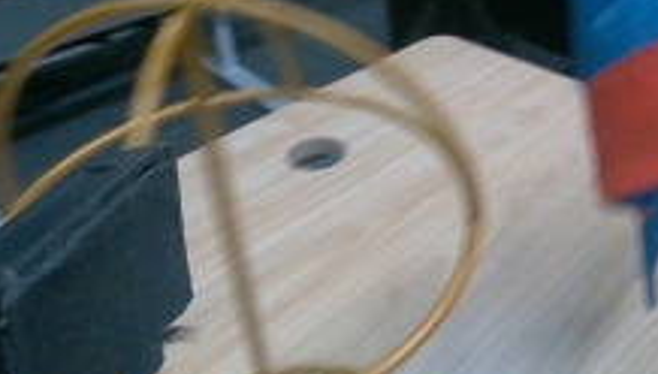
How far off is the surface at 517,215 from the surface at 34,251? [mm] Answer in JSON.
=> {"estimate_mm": 435}
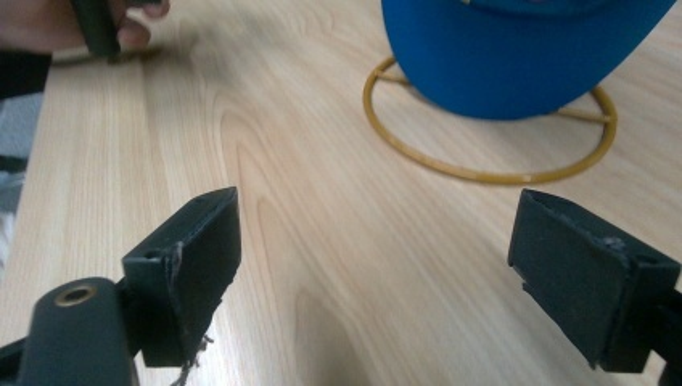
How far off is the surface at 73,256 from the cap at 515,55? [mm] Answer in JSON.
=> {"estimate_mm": 246}
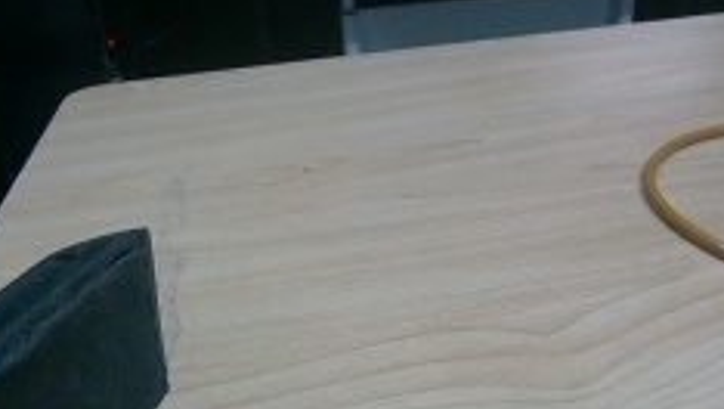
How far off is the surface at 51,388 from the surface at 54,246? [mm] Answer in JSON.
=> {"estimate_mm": 237}
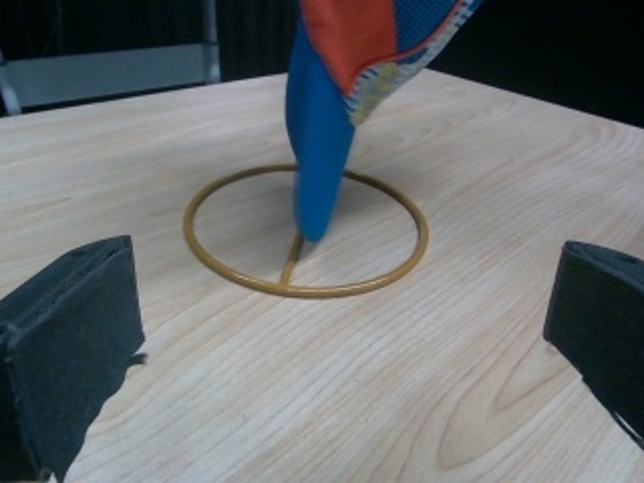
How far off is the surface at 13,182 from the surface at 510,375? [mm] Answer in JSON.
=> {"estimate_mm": 343}
